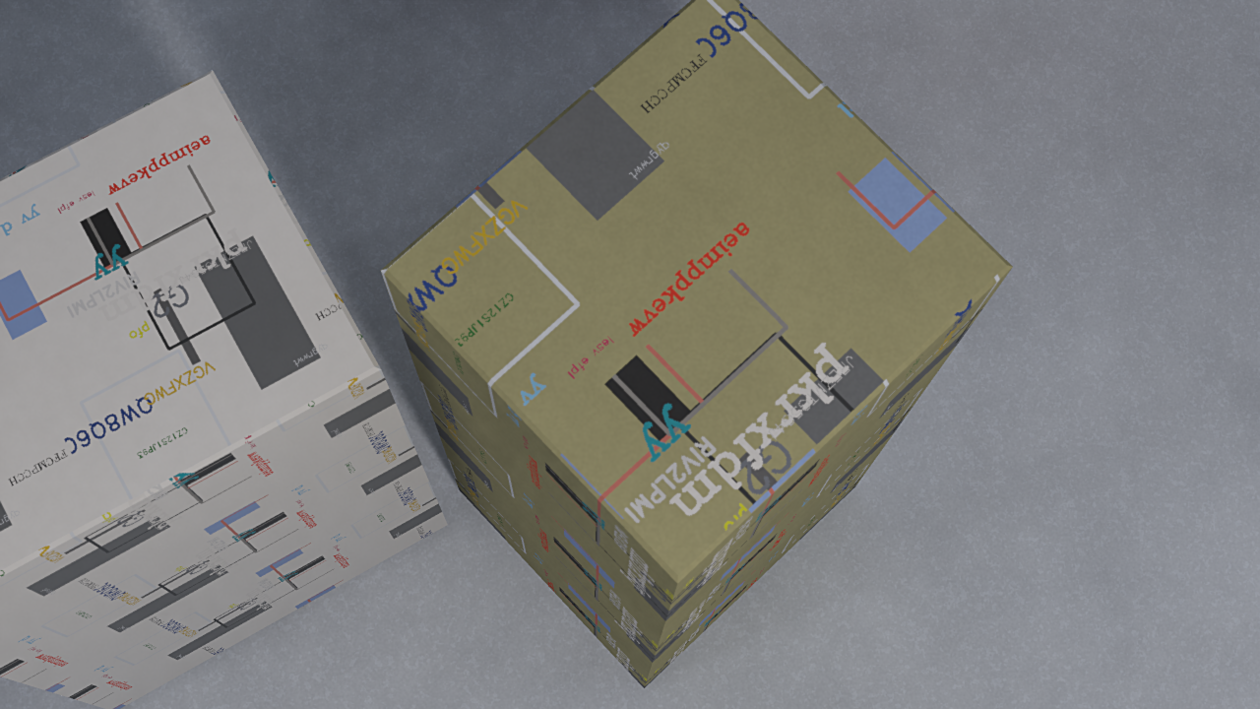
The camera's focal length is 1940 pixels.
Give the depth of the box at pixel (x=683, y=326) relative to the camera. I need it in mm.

309

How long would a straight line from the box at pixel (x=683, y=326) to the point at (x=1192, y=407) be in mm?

243

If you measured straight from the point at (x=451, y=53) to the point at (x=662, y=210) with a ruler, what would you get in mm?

229

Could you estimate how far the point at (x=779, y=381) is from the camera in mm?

307

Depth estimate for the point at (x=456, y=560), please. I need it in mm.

494

